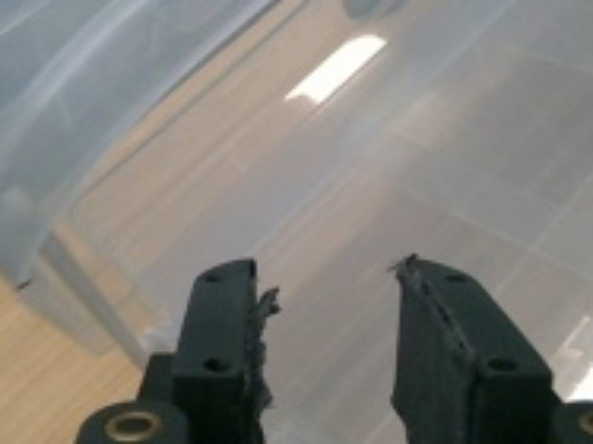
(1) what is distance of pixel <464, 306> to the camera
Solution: Approximately 9.2 centimeters.
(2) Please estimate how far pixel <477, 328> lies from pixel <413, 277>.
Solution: Approximately 2.3 centimeters.
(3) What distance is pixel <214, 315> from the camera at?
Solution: Approximately 8.9 centimeters.
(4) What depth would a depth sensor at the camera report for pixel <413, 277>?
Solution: Approximately 10.7 centimeters.
